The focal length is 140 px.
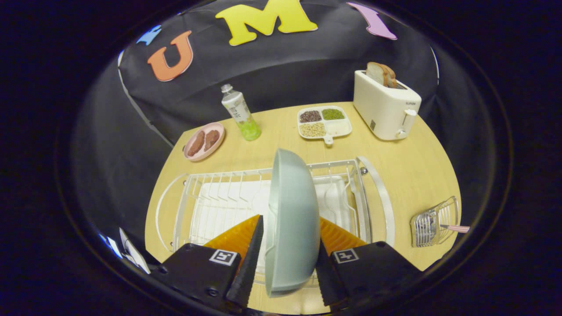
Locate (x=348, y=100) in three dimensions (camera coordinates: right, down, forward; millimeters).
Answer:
(262, -292, 490)

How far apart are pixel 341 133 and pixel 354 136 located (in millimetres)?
46

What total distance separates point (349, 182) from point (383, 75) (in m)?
0.362

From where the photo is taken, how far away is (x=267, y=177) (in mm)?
333

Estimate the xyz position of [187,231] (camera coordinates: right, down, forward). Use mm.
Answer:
(-271, 221, 273)

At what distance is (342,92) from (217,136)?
1.689 ft

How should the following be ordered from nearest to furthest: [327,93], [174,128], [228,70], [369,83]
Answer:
[369,83] → [228,70] → [327,93] → [174,128]

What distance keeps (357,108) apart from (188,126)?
31.54 inches

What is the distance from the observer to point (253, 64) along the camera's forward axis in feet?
1.204

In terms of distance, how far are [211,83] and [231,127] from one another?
23.7 centimetres

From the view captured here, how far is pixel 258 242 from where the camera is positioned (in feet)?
0.319

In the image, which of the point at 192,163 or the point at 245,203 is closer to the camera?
the point at 245,203

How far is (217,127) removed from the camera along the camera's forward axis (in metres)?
0.516

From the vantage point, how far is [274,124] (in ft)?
1.578

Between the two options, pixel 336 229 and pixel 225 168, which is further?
pixel 225 168

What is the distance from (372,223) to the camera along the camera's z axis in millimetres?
217

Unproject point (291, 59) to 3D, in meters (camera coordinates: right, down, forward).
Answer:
(0.021, -0.394, 0.348)

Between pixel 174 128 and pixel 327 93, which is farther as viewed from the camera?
pixel 174 128

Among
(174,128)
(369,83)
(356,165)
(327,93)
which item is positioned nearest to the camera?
(356,165)

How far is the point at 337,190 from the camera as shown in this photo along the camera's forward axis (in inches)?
10.99

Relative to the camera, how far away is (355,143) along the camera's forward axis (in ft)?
1.190

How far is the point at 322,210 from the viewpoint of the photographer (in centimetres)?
25.7

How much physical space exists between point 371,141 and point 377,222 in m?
0.265
